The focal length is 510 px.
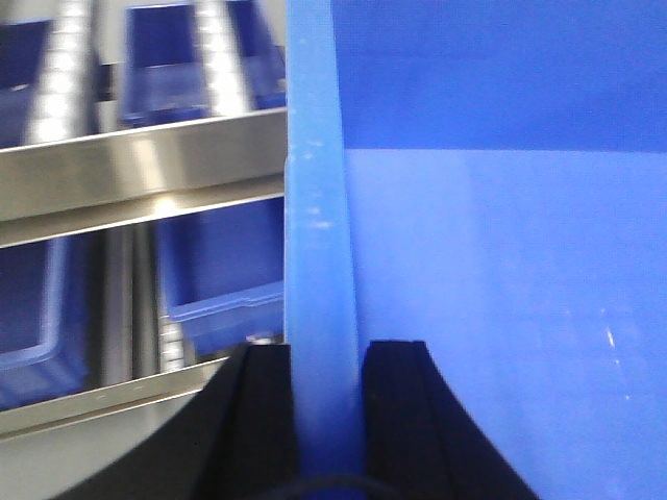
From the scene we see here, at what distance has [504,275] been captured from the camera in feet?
0.983

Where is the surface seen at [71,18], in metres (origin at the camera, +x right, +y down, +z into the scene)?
(-0.279, -0.235, 0.577)

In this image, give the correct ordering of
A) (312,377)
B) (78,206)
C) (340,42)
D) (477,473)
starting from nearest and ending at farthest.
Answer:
1. (477,473)
2. (312,377)
3. (340,42)
4. (78,206)

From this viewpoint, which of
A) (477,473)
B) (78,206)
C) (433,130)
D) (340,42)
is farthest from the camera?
(78,206)

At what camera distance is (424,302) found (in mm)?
282

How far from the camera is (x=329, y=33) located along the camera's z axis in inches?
6.11

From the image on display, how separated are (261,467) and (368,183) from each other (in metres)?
0.252

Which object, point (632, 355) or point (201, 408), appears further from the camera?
point (632, 355)

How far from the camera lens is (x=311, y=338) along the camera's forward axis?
0.341ft

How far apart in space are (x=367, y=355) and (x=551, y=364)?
225mm

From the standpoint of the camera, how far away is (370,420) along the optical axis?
89 millimetres

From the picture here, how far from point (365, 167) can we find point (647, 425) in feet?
0.716

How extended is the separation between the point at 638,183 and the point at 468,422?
12.96 inches

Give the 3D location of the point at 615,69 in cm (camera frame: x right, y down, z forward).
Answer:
(16.1, -8.8, 28.5)

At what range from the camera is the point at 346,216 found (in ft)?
0.371

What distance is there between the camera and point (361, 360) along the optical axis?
0.353 feet

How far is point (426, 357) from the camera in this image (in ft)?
0.337

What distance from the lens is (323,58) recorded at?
0.469ft

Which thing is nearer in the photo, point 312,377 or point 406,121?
point 312,377

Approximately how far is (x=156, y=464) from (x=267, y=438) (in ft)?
0.064

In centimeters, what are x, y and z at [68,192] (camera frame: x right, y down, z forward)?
(-20.6, -3.0, 42.0)

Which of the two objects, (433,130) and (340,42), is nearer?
(340,42)

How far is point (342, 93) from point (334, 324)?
0.608 ft
